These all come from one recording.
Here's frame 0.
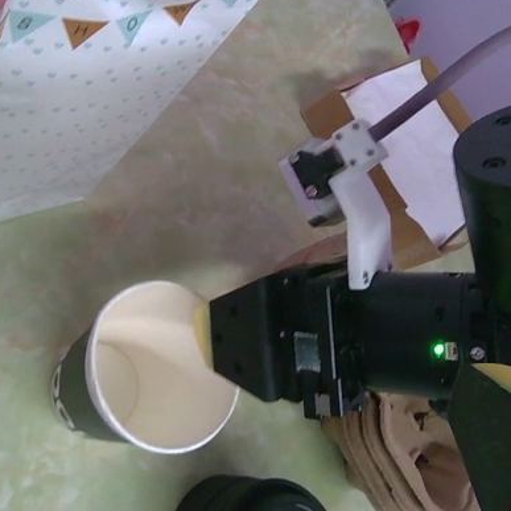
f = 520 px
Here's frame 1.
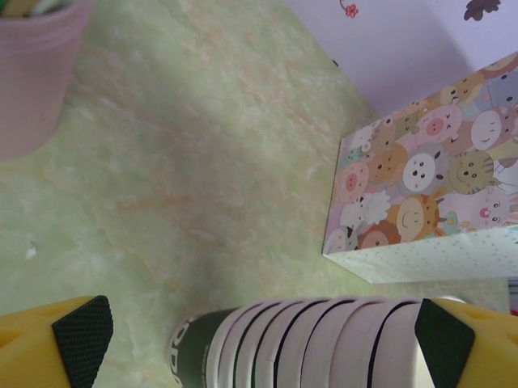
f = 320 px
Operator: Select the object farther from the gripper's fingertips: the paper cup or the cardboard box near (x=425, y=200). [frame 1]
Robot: the cardboard box
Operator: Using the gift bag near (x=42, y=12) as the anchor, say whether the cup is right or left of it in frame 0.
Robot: right
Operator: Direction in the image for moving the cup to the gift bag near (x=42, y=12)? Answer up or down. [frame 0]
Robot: up
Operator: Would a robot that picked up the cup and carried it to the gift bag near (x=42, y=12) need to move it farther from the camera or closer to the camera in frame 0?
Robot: closer
